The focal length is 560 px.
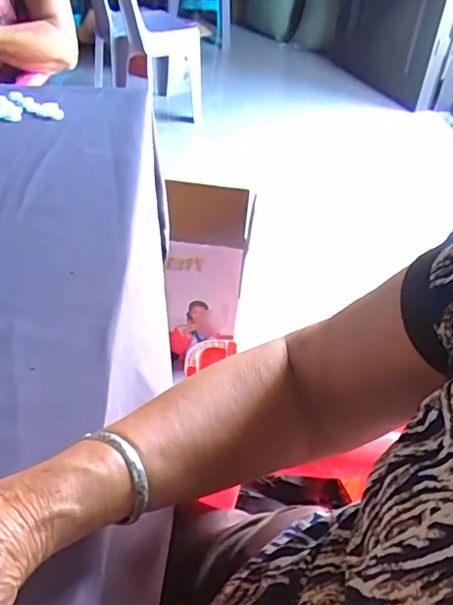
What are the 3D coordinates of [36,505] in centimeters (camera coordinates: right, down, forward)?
(-9.0, 9.6, 25.3)

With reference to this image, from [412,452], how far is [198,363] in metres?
0.59

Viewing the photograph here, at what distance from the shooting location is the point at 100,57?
226.6 cm

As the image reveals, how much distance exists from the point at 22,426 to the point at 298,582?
0.21m

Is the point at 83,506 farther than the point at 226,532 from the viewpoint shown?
No

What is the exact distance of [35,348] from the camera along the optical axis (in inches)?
17.30

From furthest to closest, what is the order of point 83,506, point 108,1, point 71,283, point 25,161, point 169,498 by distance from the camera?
1. point 108,1
2. point 25,161
3. point 71,283
4. point 169,498
5. point 83,506

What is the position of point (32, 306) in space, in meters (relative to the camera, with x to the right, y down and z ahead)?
(-0.169, 0.004, 0.481)

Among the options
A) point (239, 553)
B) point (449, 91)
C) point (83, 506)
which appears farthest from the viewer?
point (449, 91)

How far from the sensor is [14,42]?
3.147 feet

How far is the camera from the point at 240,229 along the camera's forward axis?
123.7 cm

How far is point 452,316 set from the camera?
0.881 ft

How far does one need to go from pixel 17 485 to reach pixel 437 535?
7.44 inches

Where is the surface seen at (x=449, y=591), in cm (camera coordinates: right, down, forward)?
(7.5, 9.7, 18.5)

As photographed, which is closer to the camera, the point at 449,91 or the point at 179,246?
the point at 179,246

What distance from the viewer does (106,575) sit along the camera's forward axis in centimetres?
31.8

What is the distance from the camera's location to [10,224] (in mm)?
570

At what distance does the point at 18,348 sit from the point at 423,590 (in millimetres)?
345

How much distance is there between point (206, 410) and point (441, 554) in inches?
6.35

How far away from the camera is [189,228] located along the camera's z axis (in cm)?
117.5

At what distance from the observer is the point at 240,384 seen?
348 millimetres

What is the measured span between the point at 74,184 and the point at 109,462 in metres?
0.45

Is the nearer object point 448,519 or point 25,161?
point 448,519
